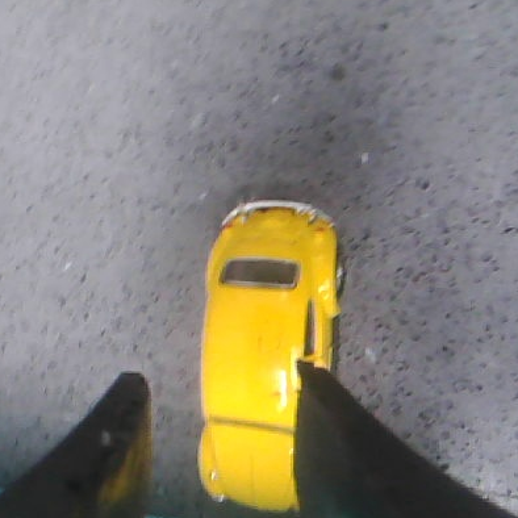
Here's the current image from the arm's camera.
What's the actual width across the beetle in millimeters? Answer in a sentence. The beetle measures 45mm across.
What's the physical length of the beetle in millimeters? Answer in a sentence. The true length of the beetle, not its pixel size, is 106mm.
